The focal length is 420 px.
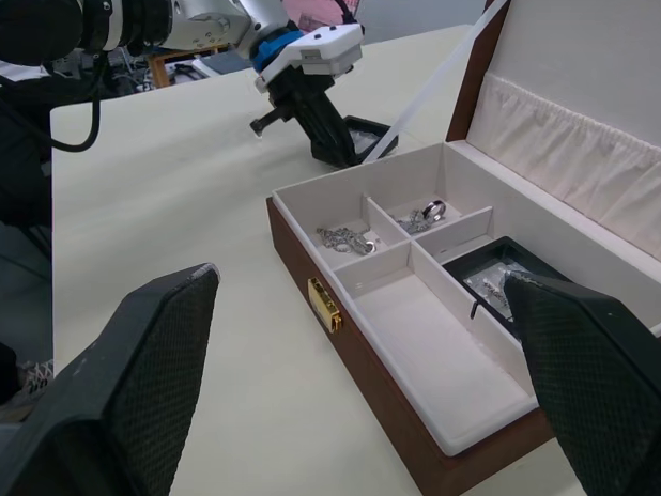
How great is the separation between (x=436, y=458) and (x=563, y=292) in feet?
0.419

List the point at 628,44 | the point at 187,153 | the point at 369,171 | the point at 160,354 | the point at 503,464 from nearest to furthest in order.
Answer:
the point at 160,354
the point at 503,464
the point at 628,44
the point at 369,171
the point at 187,153

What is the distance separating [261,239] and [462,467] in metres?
0.245

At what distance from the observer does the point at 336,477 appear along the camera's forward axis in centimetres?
21.9

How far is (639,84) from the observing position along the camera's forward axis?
0.825ft

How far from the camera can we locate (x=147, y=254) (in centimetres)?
35.8

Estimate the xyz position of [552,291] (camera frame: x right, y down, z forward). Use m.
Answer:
(0.044, 0.009, 0.083)

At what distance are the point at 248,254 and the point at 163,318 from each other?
0.939 feet

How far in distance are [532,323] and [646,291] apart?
0.208 meters

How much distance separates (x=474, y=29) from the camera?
320 mm

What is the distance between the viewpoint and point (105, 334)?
2.58 inches

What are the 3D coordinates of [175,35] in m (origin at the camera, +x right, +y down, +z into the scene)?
(-0.134, -0.184, 0.358)

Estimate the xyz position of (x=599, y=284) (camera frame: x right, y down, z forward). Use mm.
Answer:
(174, 24, 268)

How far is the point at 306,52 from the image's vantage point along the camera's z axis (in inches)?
14.00

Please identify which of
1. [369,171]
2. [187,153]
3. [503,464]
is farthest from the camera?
[187,153]

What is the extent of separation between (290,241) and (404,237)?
0.086 metres

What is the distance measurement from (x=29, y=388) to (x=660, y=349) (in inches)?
45.68

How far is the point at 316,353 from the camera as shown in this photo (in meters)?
0.278

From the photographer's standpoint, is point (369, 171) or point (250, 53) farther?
point (250, 53)

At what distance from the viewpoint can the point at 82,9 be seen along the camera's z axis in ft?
0.962

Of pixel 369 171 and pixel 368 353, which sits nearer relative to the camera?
pixel 368 353

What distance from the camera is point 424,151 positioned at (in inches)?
14.24

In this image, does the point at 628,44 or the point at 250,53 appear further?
the point at 250,53
